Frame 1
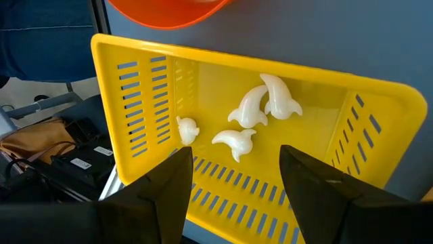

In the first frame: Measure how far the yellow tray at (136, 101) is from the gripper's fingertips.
About 89 mm
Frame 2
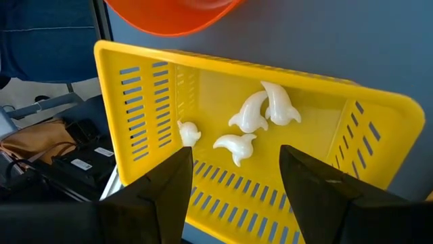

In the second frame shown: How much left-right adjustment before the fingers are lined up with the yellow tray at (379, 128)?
53 mm right
